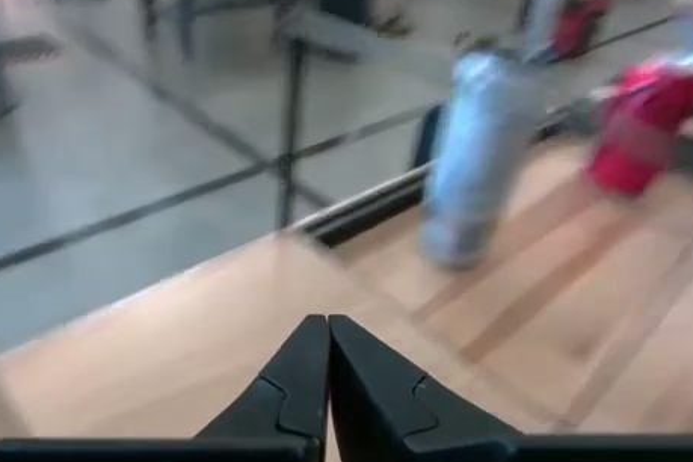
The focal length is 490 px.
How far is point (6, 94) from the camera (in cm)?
272.7
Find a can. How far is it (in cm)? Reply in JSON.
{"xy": [494, 115], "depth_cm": 30.2}
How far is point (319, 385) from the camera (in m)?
0.071
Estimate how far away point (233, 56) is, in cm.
339.3
